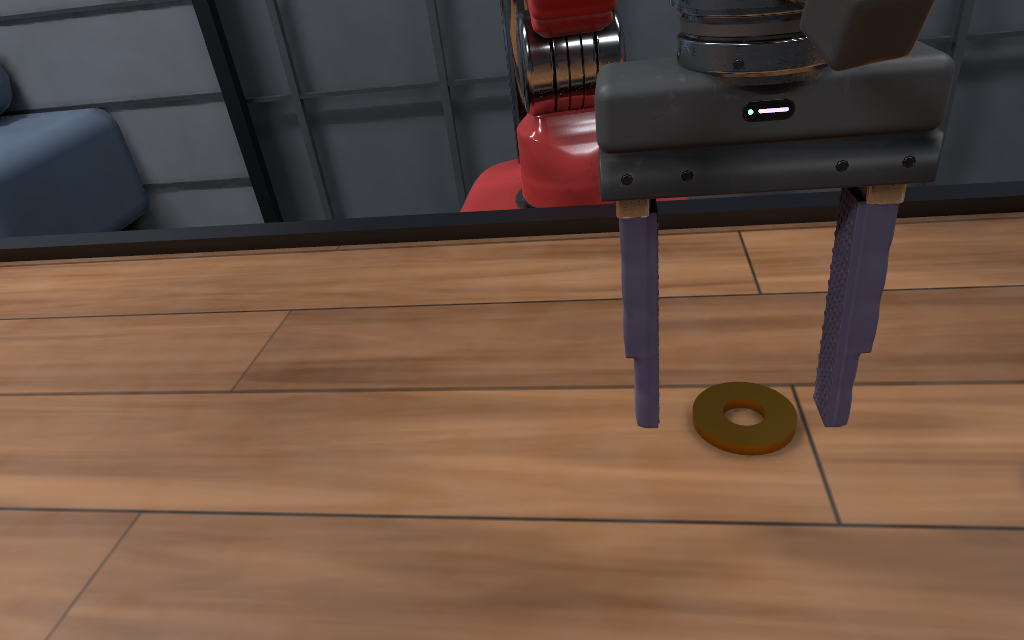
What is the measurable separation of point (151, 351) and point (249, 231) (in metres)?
0.224

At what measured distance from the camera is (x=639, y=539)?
403 millimetres

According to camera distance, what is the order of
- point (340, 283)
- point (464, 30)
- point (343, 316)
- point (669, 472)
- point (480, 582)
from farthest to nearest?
point (464, 30)
point (340, 283)
point (343, 316)
point (669, 472)
point (480, 582)

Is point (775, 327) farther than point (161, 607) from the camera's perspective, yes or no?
Yes

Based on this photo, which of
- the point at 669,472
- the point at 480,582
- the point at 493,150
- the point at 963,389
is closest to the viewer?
the point at 480,582

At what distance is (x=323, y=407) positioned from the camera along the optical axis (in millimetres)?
545

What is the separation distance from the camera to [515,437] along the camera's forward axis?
19.27 inches

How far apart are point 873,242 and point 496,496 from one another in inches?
10.45

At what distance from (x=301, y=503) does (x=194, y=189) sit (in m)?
2.854

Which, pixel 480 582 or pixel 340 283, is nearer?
pixel 480 582

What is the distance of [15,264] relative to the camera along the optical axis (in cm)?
86.9

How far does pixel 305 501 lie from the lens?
1.507 ft

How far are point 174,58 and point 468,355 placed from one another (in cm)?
263.4

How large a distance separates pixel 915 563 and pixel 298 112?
2.788 meters

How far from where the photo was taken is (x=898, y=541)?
0.382m

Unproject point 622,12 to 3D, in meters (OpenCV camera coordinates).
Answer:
(0.396, -1.101, 2.480)

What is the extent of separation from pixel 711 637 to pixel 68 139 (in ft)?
9.727

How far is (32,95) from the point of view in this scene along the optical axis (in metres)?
2.811

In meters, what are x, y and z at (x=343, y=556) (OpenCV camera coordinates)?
(-0.101, 0.142, 0.417)

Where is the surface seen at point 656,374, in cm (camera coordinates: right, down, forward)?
(7.1, 2.7, 34.3)

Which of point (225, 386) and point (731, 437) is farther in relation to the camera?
point (225, 386)

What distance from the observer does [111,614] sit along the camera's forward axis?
400 mm

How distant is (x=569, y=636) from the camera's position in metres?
0.356
